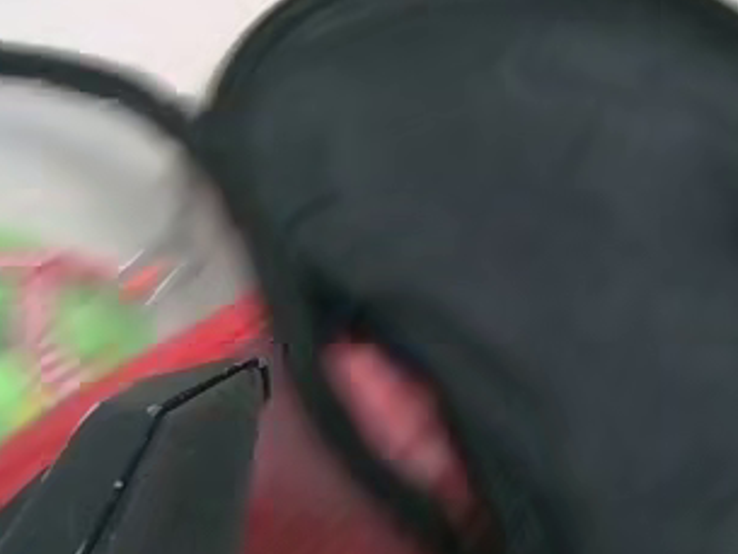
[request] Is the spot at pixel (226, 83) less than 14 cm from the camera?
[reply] no
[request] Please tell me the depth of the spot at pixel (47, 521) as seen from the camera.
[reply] 7.0 cm
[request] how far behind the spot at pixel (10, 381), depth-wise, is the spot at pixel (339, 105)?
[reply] 6.0 cm
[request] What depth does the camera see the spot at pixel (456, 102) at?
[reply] 24.6 cm
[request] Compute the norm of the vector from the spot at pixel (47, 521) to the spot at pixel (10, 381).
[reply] 11.9 cm
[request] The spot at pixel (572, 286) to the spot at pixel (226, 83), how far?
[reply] 10.2 cm
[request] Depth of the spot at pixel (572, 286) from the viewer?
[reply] 20.4 cm
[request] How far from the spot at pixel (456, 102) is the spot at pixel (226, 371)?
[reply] 16.3 cm
